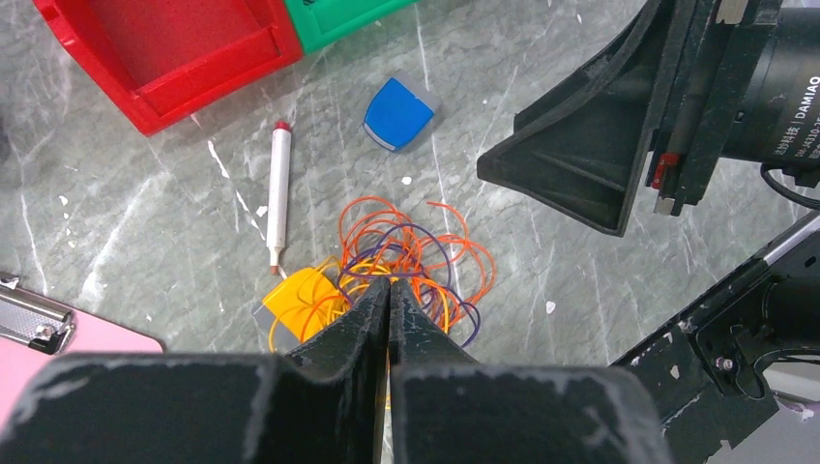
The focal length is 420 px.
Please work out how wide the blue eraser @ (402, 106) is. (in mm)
Around 42 mm.
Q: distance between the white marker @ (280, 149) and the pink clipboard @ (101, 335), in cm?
Around 17.5 cm.
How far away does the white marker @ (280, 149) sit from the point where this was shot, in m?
Around 0.305 m.
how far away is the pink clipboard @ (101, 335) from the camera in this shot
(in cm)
Around 27.7 cm.
